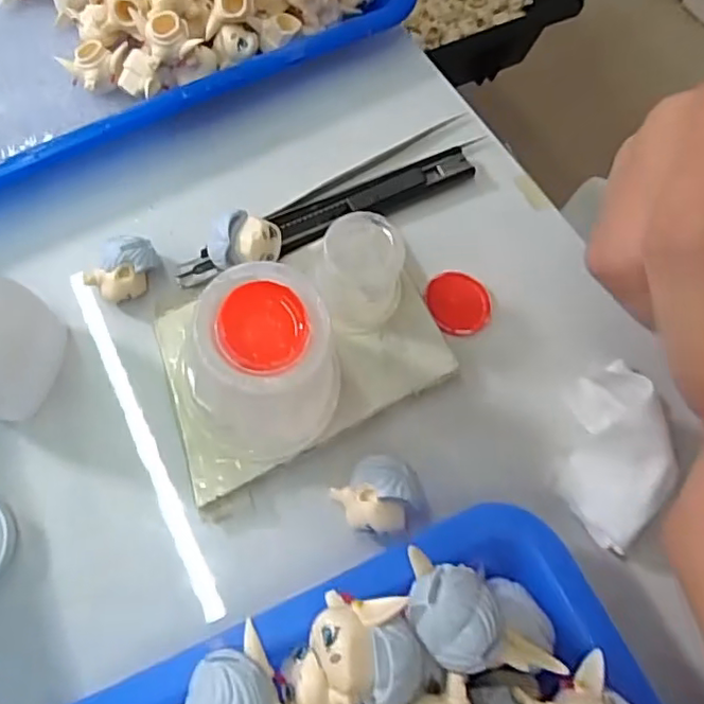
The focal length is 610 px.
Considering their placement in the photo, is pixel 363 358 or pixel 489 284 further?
pixel 489 284

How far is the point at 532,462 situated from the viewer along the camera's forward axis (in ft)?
0.808

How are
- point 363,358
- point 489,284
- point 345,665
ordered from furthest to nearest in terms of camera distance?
point 489,284, point 363,358, point 345,665

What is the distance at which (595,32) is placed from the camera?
1.362 m

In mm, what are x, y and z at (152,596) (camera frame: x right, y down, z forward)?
(-69, 79, 213)

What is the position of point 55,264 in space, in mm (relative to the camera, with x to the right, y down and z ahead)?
(-128, -38, 241)

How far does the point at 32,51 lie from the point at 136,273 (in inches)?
5.54

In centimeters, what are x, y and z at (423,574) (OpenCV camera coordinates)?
(1.6, 5.8, 19.2)

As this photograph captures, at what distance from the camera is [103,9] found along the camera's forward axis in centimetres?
23.9

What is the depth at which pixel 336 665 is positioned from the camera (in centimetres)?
17.7

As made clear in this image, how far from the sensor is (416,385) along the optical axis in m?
0.240

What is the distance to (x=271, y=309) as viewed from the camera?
17.5 centimetres

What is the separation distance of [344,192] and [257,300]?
0.103 meters

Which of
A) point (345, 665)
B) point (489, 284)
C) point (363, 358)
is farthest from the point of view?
point (489, 284)

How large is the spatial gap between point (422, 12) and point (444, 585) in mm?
604

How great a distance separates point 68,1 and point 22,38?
3.0 cm

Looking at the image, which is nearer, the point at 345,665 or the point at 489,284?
the point at 345,665

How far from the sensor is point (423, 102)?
28.8 centimetres

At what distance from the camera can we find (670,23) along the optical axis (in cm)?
135.3

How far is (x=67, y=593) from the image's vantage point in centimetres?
20.9

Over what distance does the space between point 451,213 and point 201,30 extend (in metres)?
0.142
